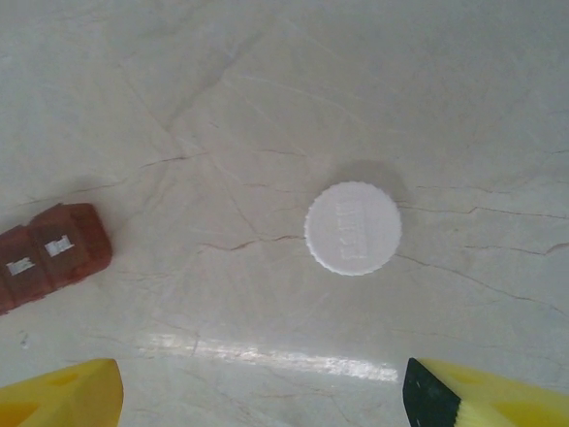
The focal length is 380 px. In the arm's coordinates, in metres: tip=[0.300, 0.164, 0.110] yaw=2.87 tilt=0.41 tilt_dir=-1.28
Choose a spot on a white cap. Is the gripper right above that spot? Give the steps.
White cap: at (353, 223)
Where the gripper would land: (307, 282)
Error right in the picture ≈ 0.021 m
Error up in the picture ≈ 0.031 m
Picture right, in the arm's axes = (cos(yaw), sin(yaw)) = (cos(2.87), sin(2.87)) = (-0.963, 0.268)
Picture up, in the arm's axes = (-sin(yaw), cos(yaw)) = (-0.268, -0.963)
Move = error right * picture right + error up * picture up = 0.021 * (-0.963, 0.268) + 0.031 * (-0.268, -0.963) = (-0.029, -0.024) m
Goal = tip + move = (0.300, 0.164) + (-0.029, -0.024) = (0.271, 0.140) m
Distance to move = sqrt((-0.029)^2 + (-0.024)^2) = 0.038 m
Lined up (within 0.02 m)? 0.038 >= 0.02, so no
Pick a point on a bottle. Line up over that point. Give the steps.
Bottle: at (39, 257)
Where the gripper would land: (307, 282)
Error right in the picture ≈ -0.136 m
Error up in the picture ≈ 0.013 m
Picture right, in the arm's axes = (cos(yaw), sin(yaw)) = (cos(2.87), sin(2.87)) = (-0.963, 0.268)
Picture up, in the arm's axes = (-sin(yaw), cos(yaw)) = (-0.268, -0.963)
Move = error right * picture right + error up * picture up = -0.136 * (-0.963, 0.268) + 0.013 * (-0.268, -0.963) = (0.127, -0.049) m
Goal = tip + move = (0.300, 0.164) + (0.127, -0.049) = (0.427, 0.115) m
Distance to move = sqrt(0.127^2 + (-0.049)^2) = 0.136 m
Lined up to begin with (within 0.02 m)? 0.136 >= 0.02, so no
